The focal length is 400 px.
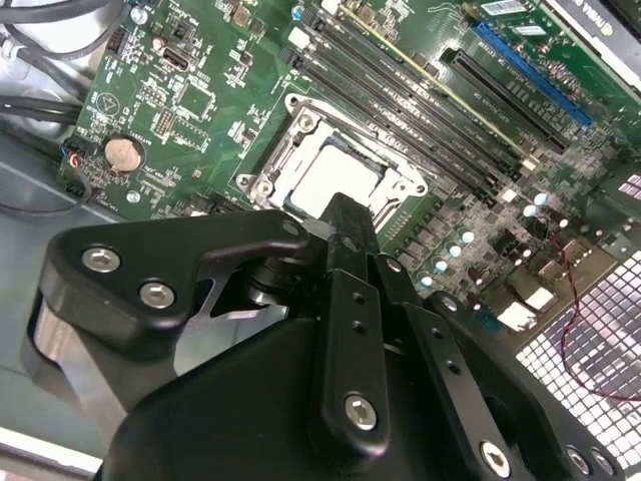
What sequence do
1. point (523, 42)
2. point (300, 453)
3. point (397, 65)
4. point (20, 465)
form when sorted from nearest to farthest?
point (300, 453)
point (20, 465)
point (523, 42)
point (397, 65)

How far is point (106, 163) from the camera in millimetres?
238

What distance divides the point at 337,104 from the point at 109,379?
19.4cm

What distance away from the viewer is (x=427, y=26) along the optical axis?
21.0cm

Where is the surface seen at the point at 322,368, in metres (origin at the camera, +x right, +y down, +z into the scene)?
(0.001, 0.024, 0.072)

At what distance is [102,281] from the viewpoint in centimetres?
6.9

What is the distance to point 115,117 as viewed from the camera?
0.227 metres

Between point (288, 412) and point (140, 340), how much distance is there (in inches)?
1.12

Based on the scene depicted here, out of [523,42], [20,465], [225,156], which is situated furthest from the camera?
[225,156]

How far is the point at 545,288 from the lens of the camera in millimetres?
260

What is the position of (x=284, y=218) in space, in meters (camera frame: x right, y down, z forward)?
(-0.010, -0.005, 0.117)

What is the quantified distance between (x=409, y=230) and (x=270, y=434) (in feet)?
0.715

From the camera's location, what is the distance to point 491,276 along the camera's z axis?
0.936 ft

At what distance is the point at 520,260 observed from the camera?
26.6 centimetres

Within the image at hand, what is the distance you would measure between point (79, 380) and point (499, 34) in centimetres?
22.6

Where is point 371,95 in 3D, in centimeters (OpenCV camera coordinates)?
(2.9, -8.0, 22.3)

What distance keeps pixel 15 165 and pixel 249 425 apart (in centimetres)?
25.2

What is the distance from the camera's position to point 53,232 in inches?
8.38

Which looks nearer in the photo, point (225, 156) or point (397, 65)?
point (397, 65)

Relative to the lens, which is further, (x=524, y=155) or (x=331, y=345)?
(x=524, y=155)

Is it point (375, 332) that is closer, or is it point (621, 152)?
point (375, 332)

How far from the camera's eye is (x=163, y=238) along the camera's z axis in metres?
0.086
